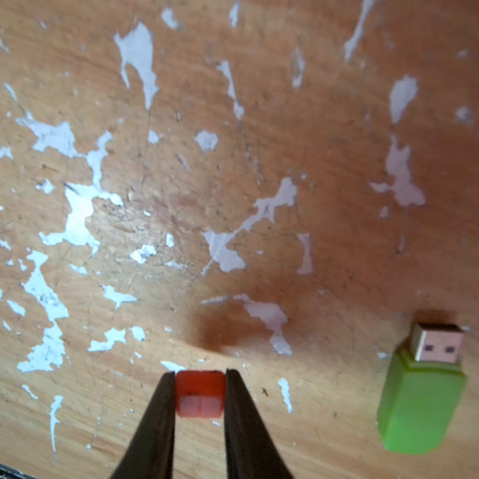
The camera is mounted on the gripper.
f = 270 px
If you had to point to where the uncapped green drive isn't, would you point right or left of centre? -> left
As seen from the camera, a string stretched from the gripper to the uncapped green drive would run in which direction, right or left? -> right
